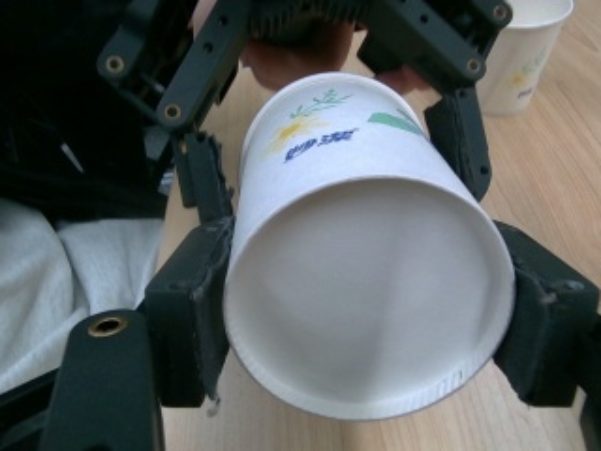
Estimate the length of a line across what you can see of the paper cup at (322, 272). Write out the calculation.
True span ≈ 5.1 cm
Edge pixels: (229, 339), (455, 177)
Span in pixels = sqrt((455 - 229)^2 + (339 - 177)^2) = 278 px
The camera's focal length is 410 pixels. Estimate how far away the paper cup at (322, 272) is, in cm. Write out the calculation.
Depth = focal length * true span / span in pixels = 410 * 5.1 / 278 = 7.5 cm
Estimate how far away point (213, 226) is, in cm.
9.4
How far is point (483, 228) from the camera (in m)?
0.071
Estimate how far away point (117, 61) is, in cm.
13.0
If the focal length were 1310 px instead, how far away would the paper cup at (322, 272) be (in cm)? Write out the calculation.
Depth = focal length * true span / span in pixels = 1310 * 5.1 / 278 = 24.0 cm
